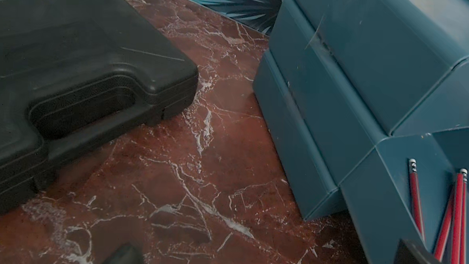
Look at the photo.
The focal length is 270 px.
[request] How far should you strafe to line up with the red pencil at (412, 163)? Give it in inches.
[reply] 6.4in to the right to line up with the red pencil at (412, 163).
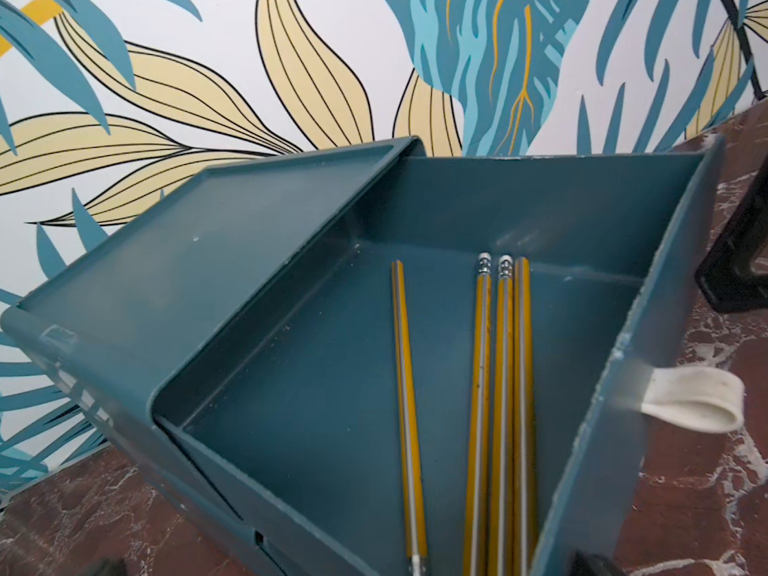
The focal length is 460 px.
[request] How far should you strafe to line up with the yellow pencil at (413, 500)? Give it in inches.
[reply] 1.0in to the right to line up with the yellow pencil at (413, 500).
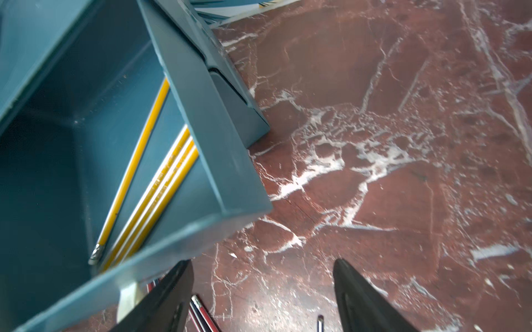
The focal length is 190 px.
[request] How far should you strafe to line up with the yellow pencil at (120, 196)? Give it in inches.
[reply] 5.0in to the left to line up with the yellow pencil at (120, 196).
